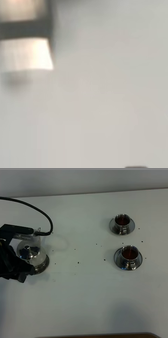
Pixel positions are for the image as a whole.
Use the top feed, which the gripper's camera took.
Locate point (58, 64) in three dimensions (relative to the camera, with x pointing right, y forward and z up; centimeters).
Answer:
(-1.2, 21.9, 0.9)

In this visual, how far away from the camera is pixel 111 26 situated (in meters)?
0.218

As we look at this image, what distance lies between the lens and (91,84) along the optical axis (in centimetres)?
22.6

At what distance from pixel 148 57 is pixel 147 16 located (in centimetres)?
2.0

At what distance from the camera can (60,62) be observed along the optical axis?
21.9 centimetres

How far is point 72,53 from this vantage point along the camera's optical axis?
8.62 inches

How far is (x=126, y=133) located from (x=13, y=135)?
0.191 ft

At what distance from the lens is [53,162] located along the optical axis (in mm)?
241

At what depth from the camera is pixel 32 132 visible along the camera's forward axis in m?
0.232

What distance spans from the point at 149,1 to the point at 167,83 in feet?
0.140

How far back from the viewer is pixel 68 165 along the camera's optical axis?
0.797ft

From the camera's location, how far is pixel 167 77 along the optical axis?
0.232 meters

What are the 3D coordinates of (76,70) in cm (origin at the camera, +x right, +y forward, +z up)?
(-0.4, 22.2, 0.7)

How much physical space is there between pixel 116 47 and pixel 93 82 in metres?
0.020

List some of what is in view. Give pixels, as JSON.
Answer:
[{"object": "handle", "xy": [14, 26]}]
